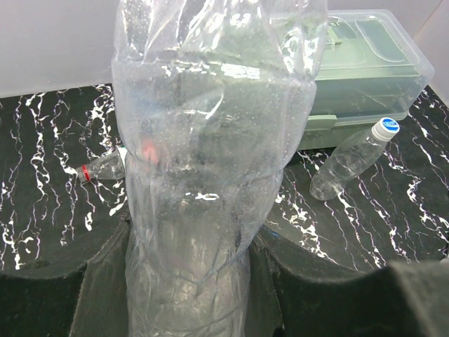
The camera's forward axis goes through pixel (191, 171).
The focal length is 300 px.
<question>Express the location of the plain bottle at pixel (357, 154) relative to the camera as a 3D vector in centimetres, with the axes being x right, y down, z forward.</question>
<answer>(26.8, -2.8, 48.7)</answer>
